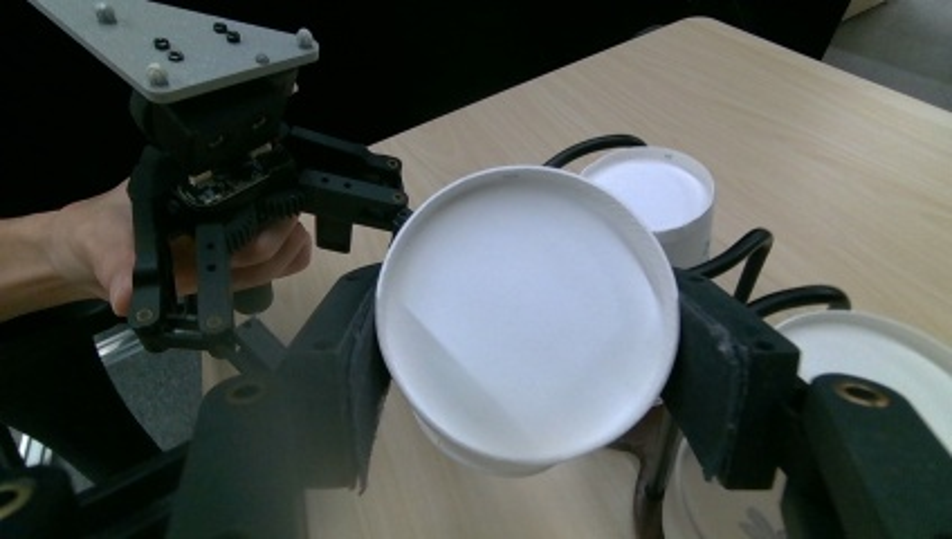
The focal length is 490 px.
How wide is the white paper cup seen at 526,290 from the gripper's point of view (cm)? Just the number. 5.0
